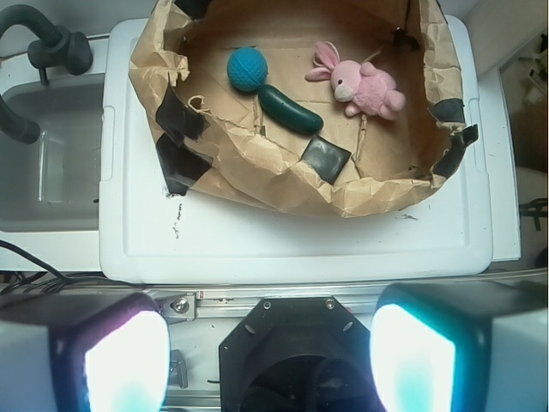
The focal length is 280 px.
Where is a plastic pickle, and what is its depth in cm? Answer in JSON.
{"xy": [290, 109], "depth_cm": 27.7}
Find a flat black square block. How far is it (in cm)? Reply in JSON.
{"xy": [326, 157], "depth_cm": 27.5}
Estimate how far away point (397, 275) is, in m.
0.28
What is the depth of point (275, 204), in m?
0.21
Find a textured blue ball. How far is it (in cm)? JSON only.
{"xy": [246, 69], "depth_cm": 26.4}
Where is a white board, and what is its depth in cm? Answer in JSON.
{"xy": [283, 240], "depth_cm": 28.9}
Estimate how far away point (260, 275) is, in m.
0.29
